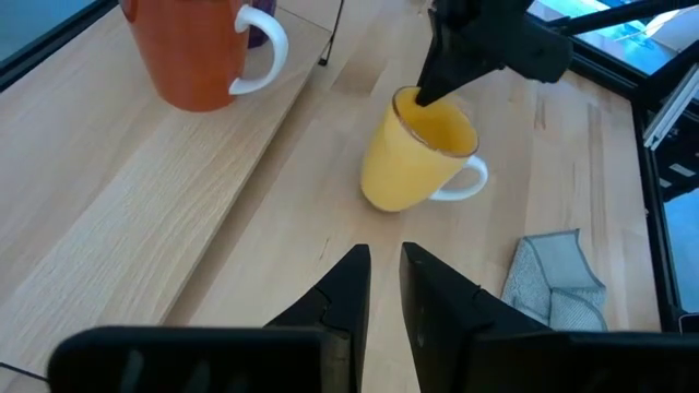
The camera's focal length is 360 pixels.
Operator: Which direction should the mug located at (423, 146) be nudged, right or left, to bring it sideways toward the white handle located at (251, 16) in the picture?
[1] right
[2] left
Robot: [2]
Operator: Quick one: tapping the white handle located at (251, 16) to move it nearer the mug located at (423, 146). right or left side, as seen in the image?
[1] right
[2] left
Robot: [2]
